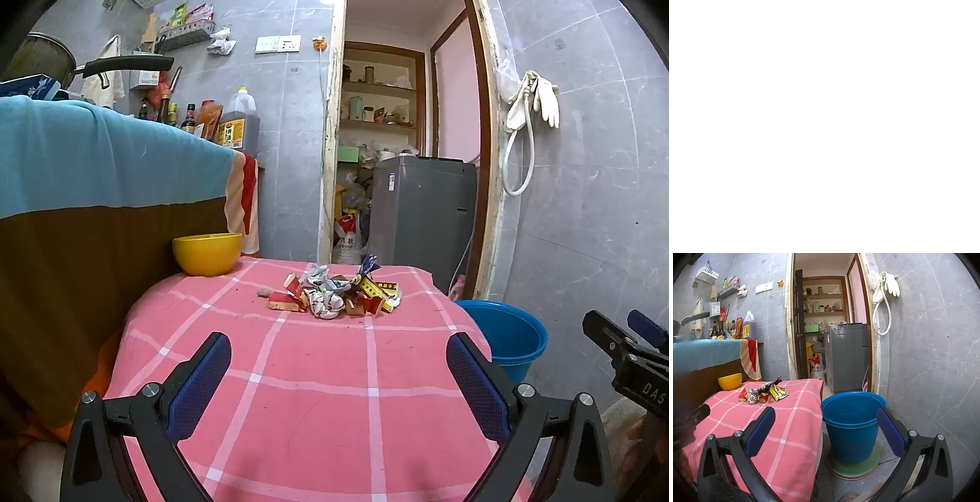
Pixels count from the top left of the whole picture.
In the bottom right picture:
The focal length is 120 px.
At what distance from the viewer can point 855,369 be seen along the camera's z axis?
1.32 m

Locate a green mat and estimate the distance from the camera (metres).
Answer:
(853,469), 0.407 metres

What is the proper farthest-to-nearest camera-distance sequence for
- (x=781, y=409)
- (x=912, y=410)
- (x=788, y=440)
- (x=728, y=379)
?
1. (x=912, y=410)
2. (x=728, y=379)
3. (x=781, y=409)
4. (x=788, y=440)

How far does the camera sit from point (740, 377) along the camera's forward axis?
458 millimetres

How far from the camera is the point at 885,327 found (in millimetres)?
841

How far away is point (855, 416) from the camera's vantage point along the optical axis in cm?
55.1

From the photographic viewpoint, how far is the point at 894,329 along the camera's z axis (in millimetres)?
754

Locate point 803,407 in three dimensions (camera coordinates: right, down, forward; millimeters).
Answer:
(-53, 82, 285)

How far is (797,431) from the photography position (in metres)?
0.22

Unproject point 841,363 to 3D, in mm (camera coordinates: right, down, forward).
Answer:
(188, -118, 1289)

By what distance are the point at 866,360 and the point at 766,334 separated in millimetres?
1078

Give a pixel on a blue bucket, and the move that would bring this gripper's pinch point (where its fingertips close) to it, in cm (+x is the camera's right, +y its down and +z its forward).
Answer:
(851,425), offset (7.8, 11.0, 18.1)

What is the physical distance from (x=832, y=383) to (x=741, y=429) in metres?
1.25

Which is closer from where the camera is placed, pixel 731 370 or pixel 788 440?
pixel 788 440

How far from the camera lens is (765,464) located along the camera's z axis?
12.9cm

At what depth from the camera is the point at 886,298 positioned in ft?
2.12

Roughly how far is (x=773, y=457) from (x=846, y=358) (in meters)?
1.22

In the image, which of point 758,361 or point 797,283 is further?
point 797,283

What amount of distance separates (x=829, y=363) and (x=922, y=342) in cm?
111.2
